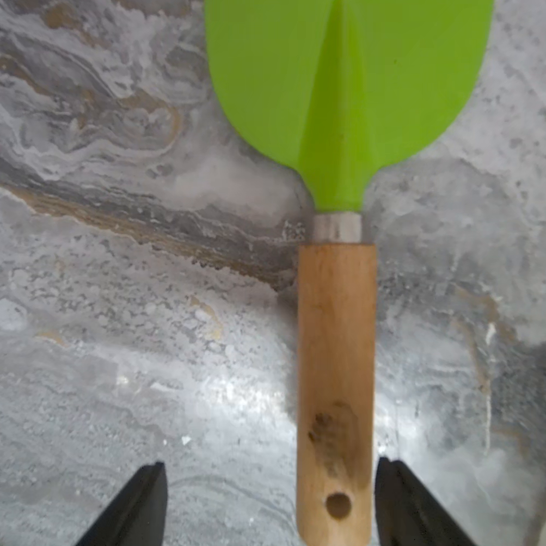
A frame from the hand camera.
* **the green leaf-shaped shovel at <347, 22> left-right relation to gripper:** right
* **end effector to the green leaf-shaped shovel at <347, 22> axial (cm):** 4
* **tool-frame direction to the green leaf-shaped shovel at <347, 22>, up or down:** up
